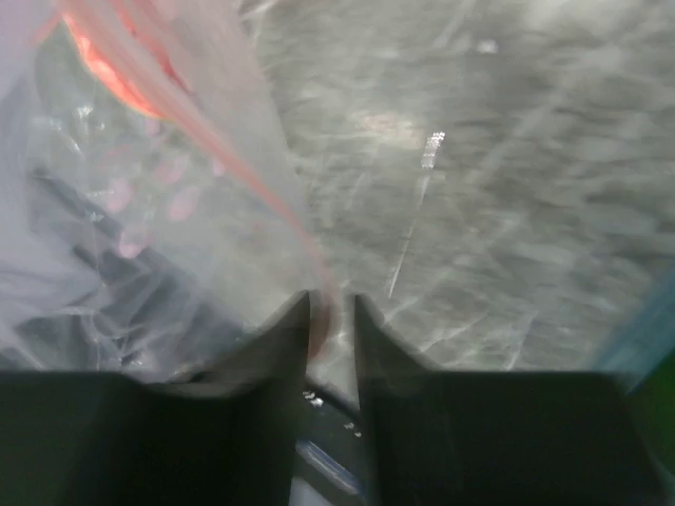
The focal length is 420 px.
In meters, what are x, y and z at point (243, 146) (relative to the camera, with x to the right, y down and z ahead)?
(-0.070, -0.072, 0.283)

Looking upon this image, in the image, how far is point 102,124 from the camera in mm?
378

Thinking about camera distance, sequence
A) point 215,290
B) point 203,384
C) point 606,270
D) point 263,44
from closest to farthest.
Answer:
point 203,384
point 606,270
point 263,44
point 215,290

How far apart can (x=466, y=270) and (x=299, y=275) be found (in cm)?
12.8

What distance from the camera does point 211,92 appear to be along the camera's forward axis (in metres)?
0.279

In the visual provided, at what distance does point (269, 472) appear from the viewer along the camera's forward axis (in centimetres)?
6.8

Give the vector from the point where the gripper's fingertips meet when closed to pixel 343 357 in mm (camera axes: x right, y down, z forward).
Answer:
(4, 61, 158)

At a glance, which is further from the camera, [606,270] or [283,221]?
[283,221]

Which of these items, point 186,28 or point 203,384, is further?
point 186,28

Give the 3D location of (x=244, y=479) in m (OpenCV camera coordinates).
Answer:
(-0.015, 0.034, 0.061)

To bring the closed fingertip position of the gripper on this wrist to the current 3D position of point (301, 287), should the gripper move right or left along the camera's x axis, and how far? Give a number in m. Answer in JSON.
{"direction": "left", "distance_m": 0.027}

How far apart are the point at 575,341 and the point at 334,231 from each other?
0.147 metres

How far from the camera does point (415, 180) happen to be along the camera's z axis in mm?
219

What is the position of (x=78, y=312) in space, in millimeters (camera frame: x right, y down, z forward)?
(-267, 62, 411)

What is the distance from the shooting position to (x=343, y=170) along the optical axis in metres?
0.244

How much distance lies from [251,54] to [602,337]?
24.7 cm

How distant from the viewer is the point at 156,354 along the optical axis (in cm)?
42.3

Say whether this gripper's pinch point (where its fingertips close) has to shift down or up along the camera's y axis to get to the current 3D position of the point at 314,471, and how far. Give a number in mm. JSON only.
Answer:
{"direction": "down", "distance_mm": 186}

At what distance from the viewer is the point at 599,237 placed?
0.582 ft

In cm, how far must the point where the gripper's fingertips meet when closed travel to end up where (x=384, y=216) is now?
10.2

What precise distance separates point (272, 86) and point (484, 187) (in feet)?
0.464

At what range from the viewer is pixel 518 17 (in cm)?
16.5

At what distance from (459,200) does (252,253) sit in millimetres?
177

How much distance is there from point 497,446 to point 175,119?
0.333 m

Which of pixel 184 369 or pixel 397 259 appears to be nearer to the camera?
pixel 397 259

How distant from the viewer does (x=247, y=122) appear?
272 mm

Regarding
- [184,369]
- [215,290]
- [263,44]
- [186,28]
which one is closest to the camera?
[263,44]
